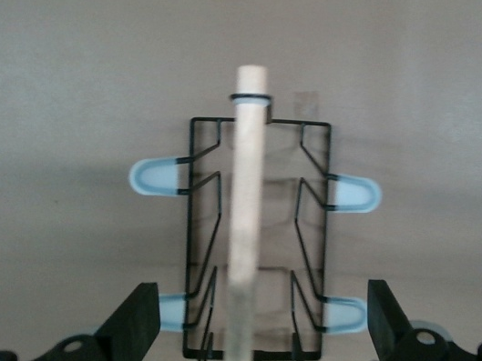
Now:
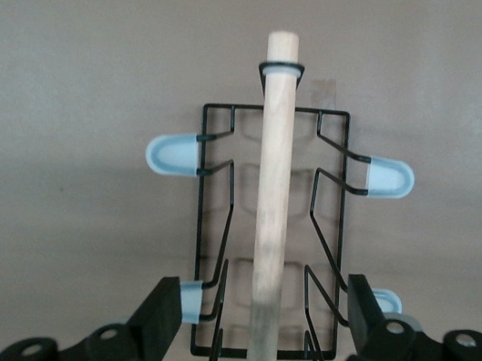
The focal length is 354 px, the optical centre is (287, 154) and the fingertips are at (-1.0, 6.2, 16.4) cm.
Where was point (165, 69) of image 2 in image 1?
[153, 84]
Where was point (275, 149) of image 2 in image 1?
[245, 173]
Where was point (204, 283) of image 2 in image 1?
[187, 293]
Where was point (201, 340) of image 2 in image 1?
[193, 343]
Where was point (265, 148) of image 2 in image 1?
[236, 172]
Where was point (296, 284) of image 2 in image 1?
[283, 288]
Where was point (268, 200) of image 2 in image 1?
[239, 220]
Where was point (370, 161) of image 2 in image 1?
[338, 179]
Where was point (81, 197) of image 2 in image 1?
[74, 209]
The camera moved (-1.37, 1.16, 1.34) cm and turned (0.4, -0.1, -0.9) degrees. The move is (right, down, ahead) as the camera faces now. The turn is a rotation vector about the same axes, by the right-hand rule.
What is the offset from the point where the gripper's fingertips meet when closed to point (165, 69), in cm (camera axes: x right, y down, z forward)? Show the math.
In image 1: (153, 84)
Lens distortion: small
With the camera's turn undone = (153, 84) rotated by (-0.4, 0.1, 0.9) degrees = (155, 85)
Parallax in y = 85 − 69 = 16 px
Pixels from centre = 85 − 154 = -69 px
Depth = (focal length × move down − pixels from centre × move ahead) / parallax = (354 × 1.16 − (-69) × 1.34) / 16 = (410.64 − (-92.46)) / 16 = 503.1 / 16 = 31.4 cm
Right of the camera = (x − centre x) × depth / focal length = (165 − 287) × 31.4 / 354 = -10.8 cm
Down from the camera = (y − centre y) × depth / focal length = (69 − 154) × 31.4 / 354 = -7.5 cm
From the fingertips = (right, down, depth) − fingertips = (-10.8, -7.5, 31.4) − (-1.0, 6.2, 16.4) = (-9.8, -13.7, 15.0) cm
If I closed now, would that point be between the fingertips? no
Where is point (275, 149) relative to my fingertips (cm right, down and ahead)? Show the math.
In image 1: (245, 173)
Lens distortion: small
With the camera's turn undone = (245, 173) rotated by (-0.4, 0.1, 0.9) degrees = (245, 175)
Parallax in x = 245 − 275 = -30 px
Pixels from centre = 245 − 287 = -42 px
Depth = (focal length × move right − pixels from centre × move ahead) / parallax = (354 × (-1.37) − (-42) × 1.34) / (-30) = (-484.98 − (-56.28)) / (-30) = -428.7 / (-30) = 14.3 cm
Right of the camera = (x − centre x) × depth / focal length = (275 − 287) × 14.3 / 354 = -0.5 cm
Down from the camera = (y − centre y) × depth / focal length = (149 − 154) × 14.3 / 354 = -0.2 cm
From the fingertips = (right, down, depth) − fingertips = (-0.5, -0.2, 14.3) − (-1.0, 6.2, 16.4) = (0.5, -6.4, -2.1) cm
If I closed now, would that point be between the fingertips? no
